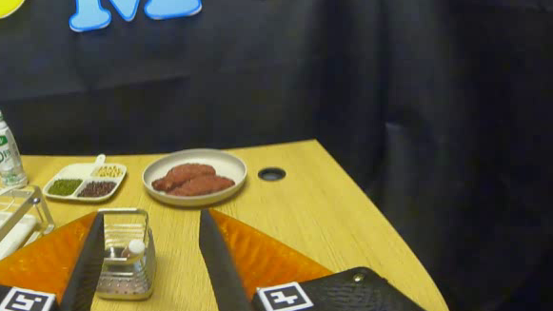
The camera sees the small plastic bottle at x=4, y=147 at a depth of 42.5 cm.
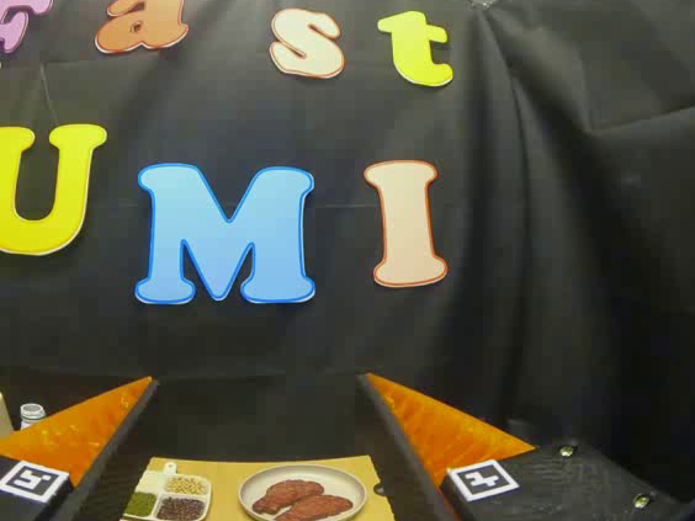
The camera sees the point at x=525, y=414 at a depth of 80.8 cm.
